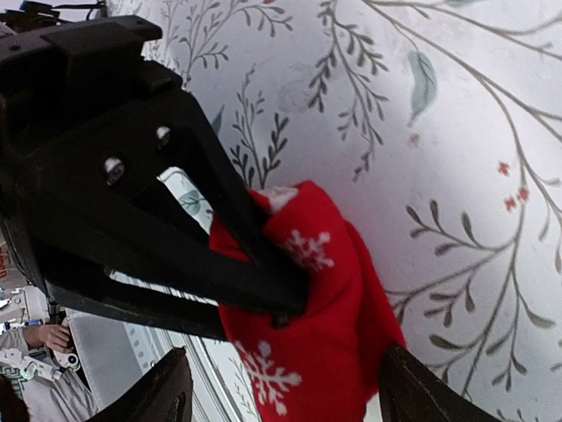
Camera distance of pixel (341,120)? [centimeters] 10.6cm.
Depth to pixel (513,52), please. [centimeters] 6.5cm.
So how far away from us is pixel (299,307) in this picture? [centimeters] 8.1cm.
i need the depth for pixel (313,239)
[centimeters] 8.0cm.
What is the distance between the camera and pixel (310,17)? [centimeters] 11.2cm.
please estimate depth for pixel (291,237)
[centimeters] 8.0cm.
Tell me the distance between pixel (304,139) and pixel (291,237). [centimeters] 5.1cm.
